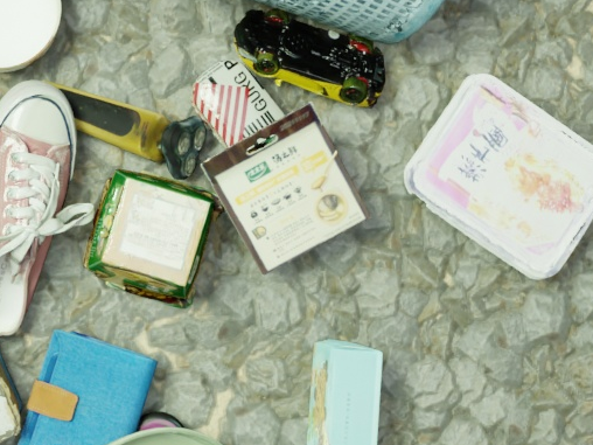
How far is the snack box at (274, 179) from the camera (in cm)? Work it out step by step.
Edge pixels: (260, 129), (322, 243)
True span across the view: about 11.8 cm
Span in pixels = sqrt((322 - 260)^2 + (243 - 129)^2) = 130 px
Focal length: about 1070 px
Distance = focal length * true span / span in pixels = 1070 * 11.8 / 130 = 97.1 cm
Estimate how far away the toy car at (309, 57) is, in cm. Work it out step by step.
Edge pixels: (234, 32), (385, 80)
True span across the view: about 15.1 cm
Span in pixels = sqrt((385 - 234)^2 + (80 - 32)^2) = 158 px
Distance = focal length * true span / span in pixels = 1070 * 15.1 / 158 = 102.3 cm
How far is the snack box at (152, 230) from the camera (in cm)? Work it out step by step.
Edge pixels: (166, 177), (128, 293)
True span across the view: about 11.1 cm
Span in pixels = sqrt((166 - 128)^2 + (293 - 177)^2) = 122 px
Distance = focal length * true span / span in pixels = 1070 * 11.1 / 122 = 97.4 cm
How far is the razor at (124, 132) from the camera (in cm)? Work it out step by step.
Edge pixels: (71, 109), (207, 140)
True span across the view: about 13.0 cm
Span in pixels = sqrt((207 - 71)^2 + (140 - 109)^2) = 139 px
Distance = focal length * true span / span in pixels = 1070 * 13.0 / 139 = 100.1 cm
